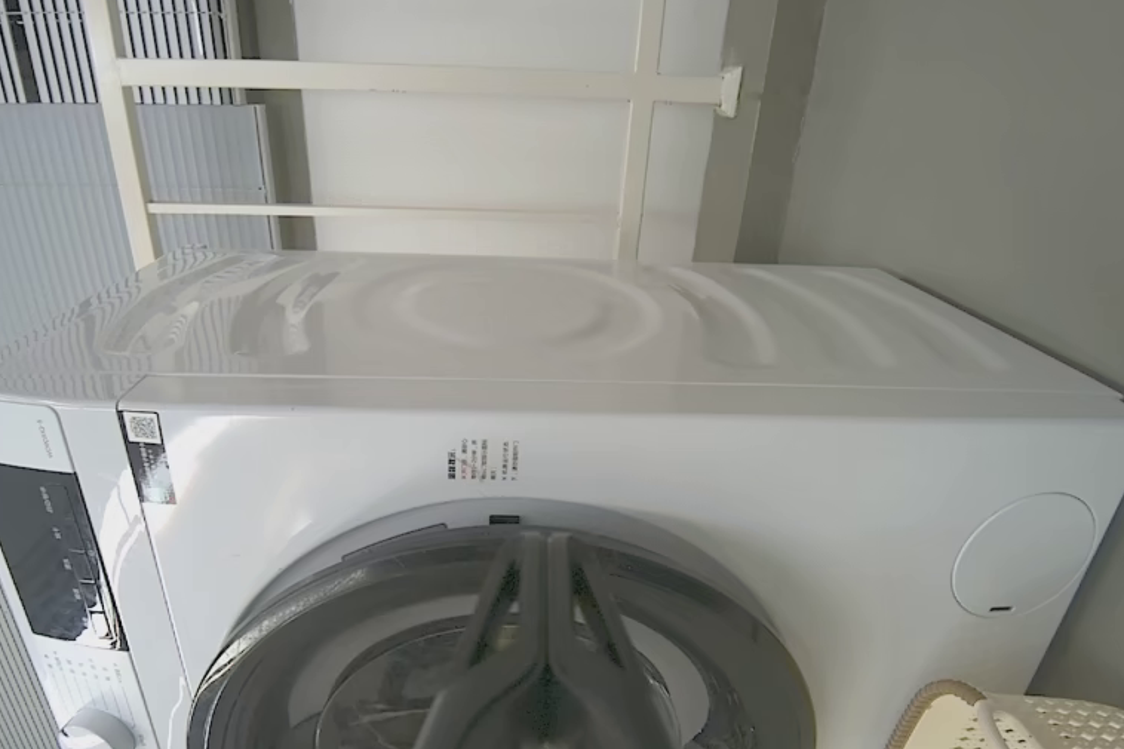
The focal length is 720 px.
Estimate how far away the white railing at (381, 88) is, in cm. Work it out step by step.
Real span ≈ 88.6 cm
Edges: (98, 88), (737, 88)
Span in pixels = 737 - 98 = 639 px
Distance = focal length × real span / span in pixels = 720 × 88.6 / 639 = 99.8 cm
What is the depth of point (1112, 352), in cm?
50.2
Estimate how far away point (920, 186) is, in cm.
74.5
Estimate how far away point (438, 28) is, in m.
1.045
